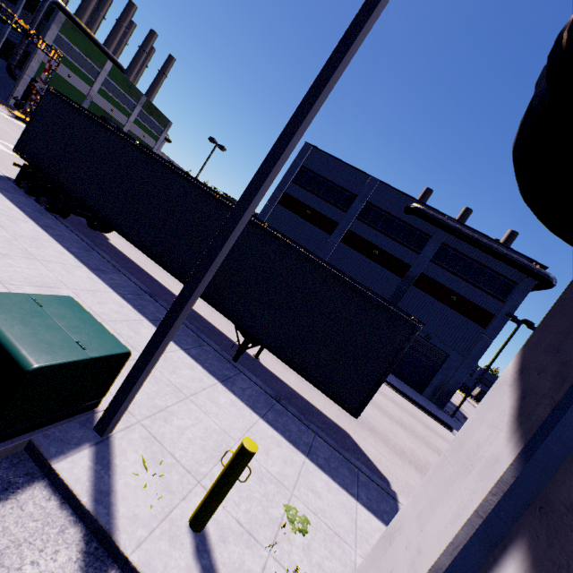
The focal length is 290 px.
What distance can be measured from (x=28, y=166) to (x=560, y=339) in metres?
15.7

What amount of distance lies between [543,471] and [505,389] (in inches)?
31.9

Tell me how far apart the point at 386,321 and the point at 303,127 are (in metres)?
5.10

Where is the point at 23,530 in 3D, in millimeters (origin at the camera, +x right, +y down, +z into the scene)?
(-2384, 2214, 2600)

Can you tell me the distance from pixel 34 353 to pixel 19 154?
40.3ft

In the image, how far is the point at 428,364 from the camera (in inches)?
1027

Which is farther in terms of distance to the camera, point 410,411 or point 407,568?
point 410,411

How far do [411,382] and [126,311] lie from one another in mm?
25978

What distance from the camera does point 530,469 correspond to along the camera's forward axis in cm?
206

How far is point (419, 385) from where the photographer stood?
26.1 m

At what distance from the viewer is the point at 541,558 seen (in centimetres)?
177

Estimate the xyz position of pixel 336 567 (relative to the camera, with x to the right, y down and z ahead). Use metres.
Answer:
(0.70, 3.97, 4.05)

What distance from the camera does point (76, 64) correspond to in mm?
44938

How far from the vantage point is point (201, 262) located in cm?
354

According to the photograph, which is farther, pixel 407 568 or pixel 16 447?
pixel 16 447

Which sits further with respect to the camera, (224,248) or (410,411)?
(410,411)

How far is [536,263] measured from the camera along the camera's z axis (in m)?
24.2

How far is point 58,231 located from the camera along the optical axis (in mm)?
9133

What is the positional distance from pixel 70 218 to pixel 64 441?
463 inches

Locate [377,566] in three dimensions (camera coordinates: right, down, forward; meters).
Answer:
(0.90, 2.76, 2.83)

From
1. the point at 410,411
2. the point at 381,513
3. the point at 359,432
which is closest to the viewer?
the point at 381,513

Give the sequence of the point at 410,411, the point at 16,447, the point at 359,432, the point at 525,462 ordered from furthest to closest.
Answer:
1. the point at 410,411
2. the point at 359,432
3. the point at 16,447
4. the point at 525,462

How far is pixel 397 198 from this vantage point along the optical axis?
27703mm
